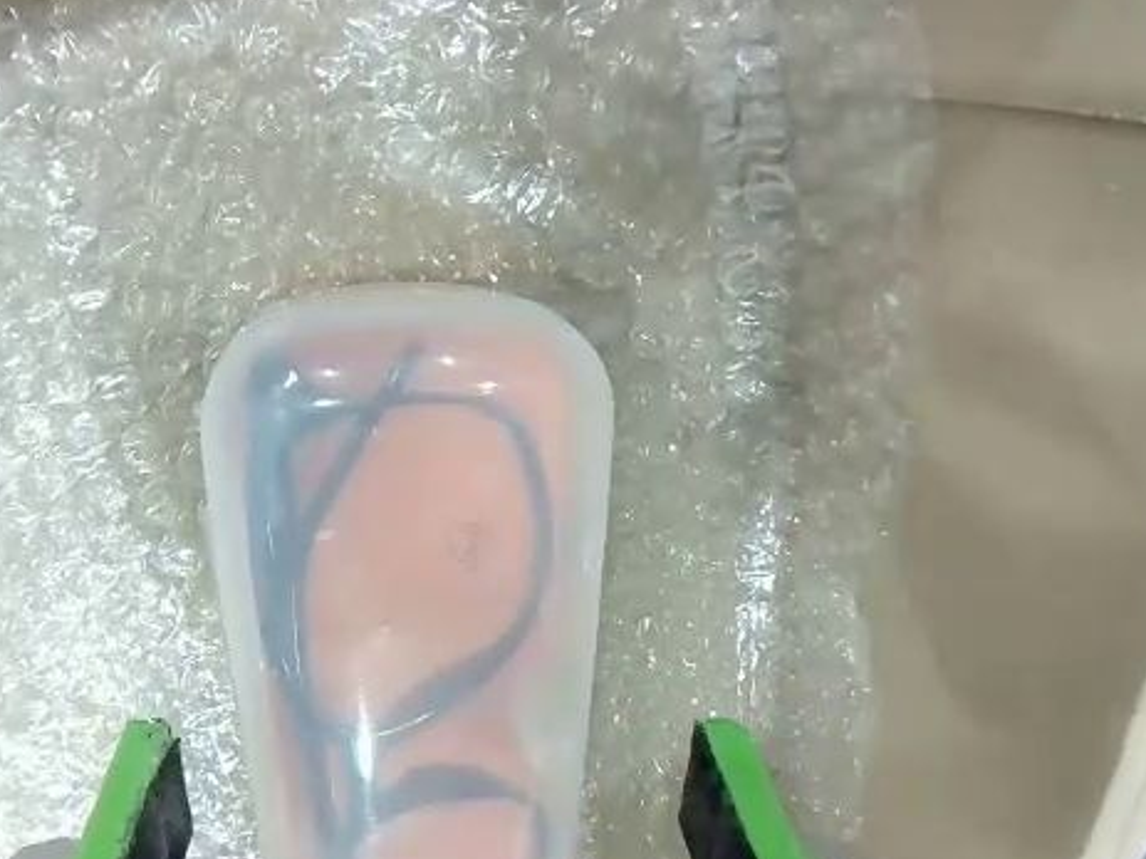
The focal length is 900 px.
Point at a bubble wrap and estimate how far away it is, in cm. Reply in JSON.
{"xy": [3, 402], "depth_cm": 13.0}
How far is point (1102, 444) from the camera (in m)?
0.09
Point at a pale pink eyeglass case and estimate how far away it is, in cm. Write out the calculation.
Position in the image: (412, 649)
Opposite edges: (233, 672), (590, 672)
Size in the image = 590 - 233 = 357 px
Physical size: about 6.0 cm
Distance = focal length * physical size / size in the image = 900 * 6.0 / 357 = 15.1 cm
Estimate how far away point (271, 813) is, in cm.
15.5
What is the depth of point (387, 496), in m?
0.13
